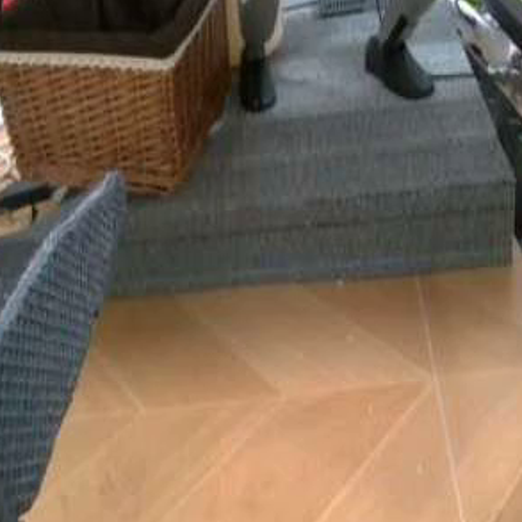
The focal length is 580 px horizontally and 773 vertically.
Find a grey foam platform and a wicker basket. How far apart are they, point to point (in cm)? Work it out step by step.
Grey foam platform: pixel (355, 180), depth ≈ 92.4 cm
Wicker basket: pixel (86, 114), depth ≈ 91.2 cm
Gap in the image plane ≈ 43.5 cm
Depth gap = 92.4 - 91.2 = 1.2 cm
Total distance = √(gap in the image plane² + depth gap²) = √(43.5² + 1.2²) = 43.5 cm
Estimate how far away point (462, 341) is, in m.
0.801
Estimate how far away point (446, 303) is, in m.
0.860
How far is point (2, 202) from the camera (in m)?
1.233
